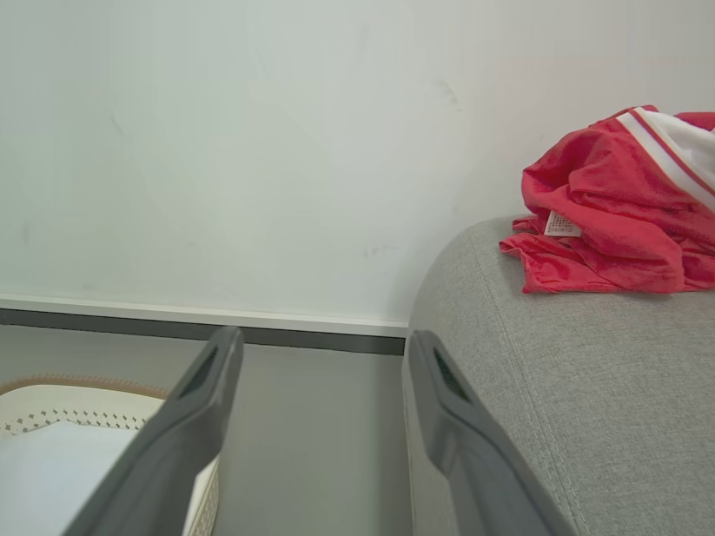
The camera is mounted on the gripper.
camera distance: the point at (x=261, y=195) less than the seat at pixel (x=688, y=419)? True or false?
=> false
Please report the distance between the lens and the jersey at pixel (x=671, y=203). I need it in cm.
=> 31.6 cm
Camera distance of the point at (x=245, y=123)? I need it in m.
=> 0.572 m
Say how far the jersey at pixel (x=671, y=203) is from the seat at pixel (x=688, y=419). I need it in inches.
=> 6.4 in
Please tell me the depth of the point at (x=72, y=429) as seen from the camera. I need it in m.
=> 0.492 m
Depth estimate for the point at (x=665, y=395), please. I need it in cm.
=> 24.1 cm
